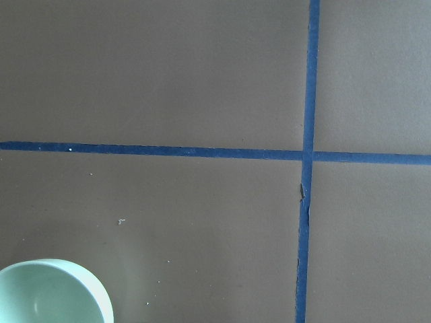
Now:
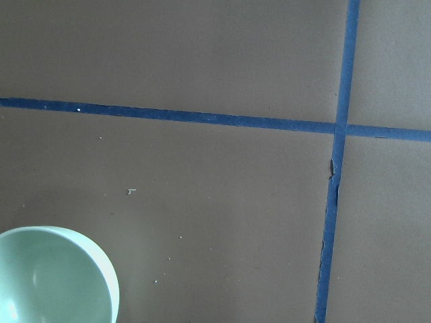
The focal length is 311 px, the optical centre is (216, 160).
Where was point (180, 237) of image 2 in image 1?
[168, 261]
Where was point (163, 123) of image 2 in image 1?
[148, 158]
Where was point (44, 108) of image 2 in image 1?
[39, 149]
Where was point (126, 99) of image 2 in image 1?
[112, 137]
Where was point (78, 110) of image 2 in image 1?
[70, 149]
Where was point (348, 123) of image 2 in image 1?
[314, 150]
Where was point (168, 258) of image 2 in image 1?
[158, 281]
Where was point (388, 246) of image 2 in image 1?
[357, 260]
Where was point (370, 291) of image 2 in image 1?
[344, 302]
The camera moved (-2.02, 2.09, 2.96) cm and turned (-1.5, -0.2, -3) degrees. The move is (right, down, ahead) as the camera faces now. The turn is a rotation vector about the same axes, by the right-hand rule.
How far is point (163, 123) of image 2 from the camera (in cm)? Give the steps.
Match in image 1: (148, 158)
Lens distortion: small
With the camera's turn undone = (148, 158) rotated by (1.5, 0.2, 3) degrees = (150, 146)
Shift in y = 146 - 123 = 23 px
Pixels from centre = 146 - 160 = -14 px
Depth = (focal length * move down - pixels from centre * move ahead) / shift = (311 * 2.09 - (-14) * 2.96) / 23 = (649.99 - (-41.44)) / 23 = 691.43 / 23 = 30.1 cm
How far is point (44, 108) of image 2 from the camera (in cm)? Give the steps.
Match in image 1: (39, 149)
Lens distortion: small
With the camera's turn undone = (39, 149) rotated by (1.5, 0.2, 3) degrees = (41, 132)
Shift in y = 132 - 108 = 24 px
Pixels from centre = 132 - 160 = -28 px
Depth = (focal length * move down - pixels from centre * move ahead) / shift = (311 * 2.09 - (-28) * 2.96) / 24 = (649.99 - (-82.88)) / 24 = 732.87 / 24 = 30.5 cm
